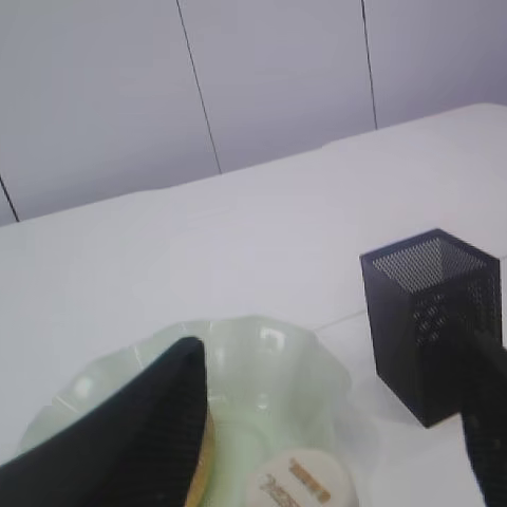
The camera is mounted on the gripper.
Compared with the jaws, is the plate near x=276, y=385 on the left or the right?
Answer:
left
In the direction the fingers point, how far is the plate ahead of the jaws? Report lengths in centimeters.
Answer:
23.4cm
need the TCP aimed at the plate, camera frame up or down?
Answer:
down
